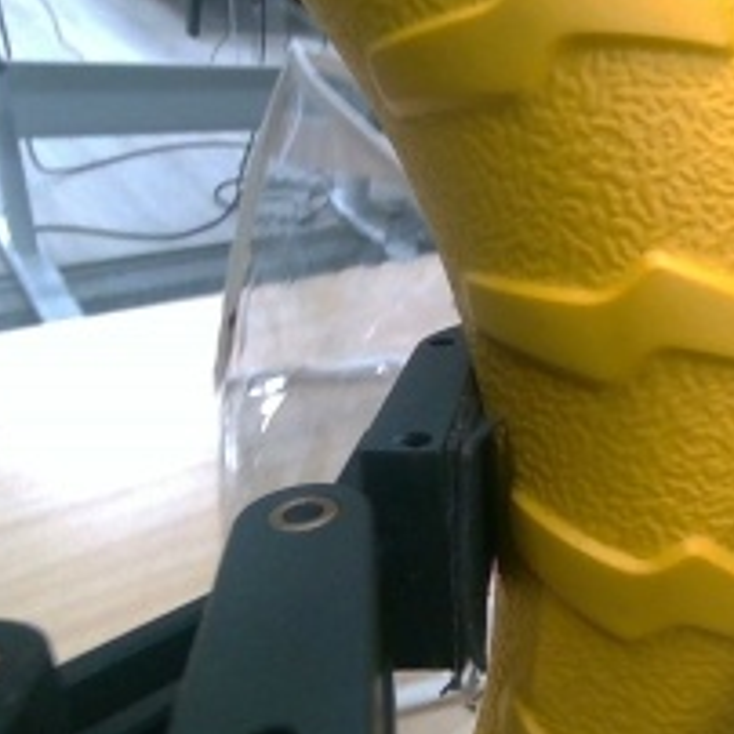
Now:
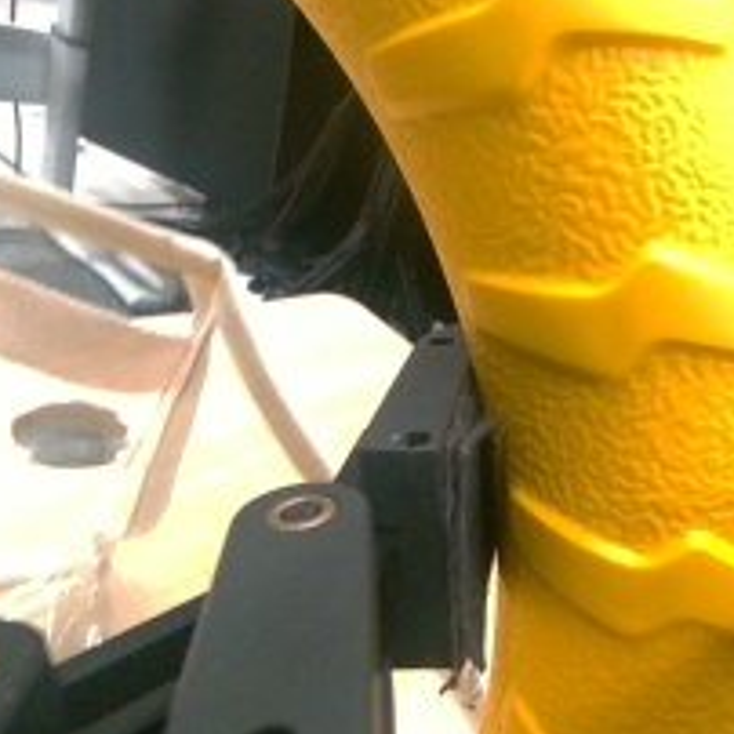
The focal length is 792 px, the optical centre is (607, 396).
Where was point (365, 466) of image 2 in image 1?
on the gripper
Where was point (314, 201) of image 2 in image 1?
hidden
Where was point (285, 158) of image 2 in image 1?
hidden
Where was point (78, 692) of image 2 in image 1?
on the gripper
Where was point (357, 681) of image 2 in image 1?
on the gripper
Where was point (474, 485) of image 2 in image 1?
on the gripper
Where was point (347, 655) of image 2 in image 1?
on the gripper
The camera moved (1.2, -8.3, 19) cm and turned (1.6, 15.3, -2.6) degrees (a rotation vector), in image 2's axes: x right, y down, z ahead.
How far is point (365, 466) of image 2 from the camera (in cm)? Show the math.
Match in image 1: it moves with the camera, so can't triangulate
Depth by eye ≈ 7.9 cm
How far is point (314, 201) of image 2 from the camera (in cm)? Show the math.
Match in image 1: hidden, so can't triangulate
Depth by eye ≈ 171.6 cm
